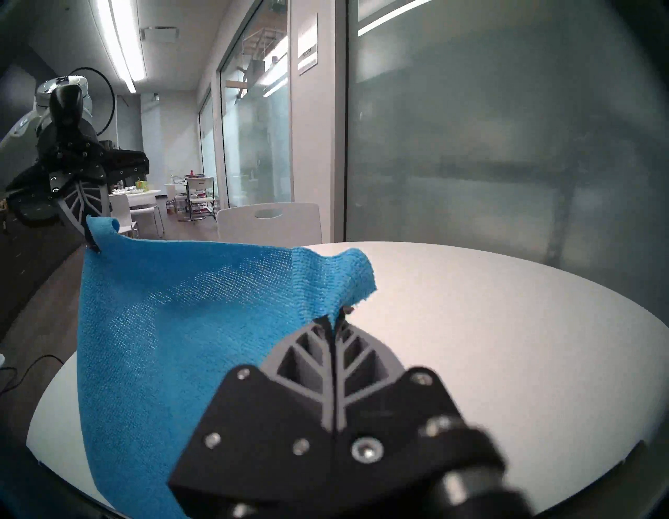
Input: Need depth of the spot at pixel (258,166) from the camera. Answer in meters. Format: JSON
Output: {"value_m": 2.455}
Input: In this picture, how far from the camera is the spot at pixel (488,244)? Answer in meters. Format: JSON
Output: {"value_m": 0.749}
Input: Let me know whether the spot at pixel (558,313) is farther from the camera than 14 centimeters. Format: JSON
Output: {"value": true}
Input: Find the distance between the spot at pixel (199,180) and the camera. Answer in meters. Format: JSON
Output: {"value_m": 4.396}
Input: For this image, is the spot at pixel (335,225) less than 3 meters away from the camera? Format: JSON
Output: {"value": true}
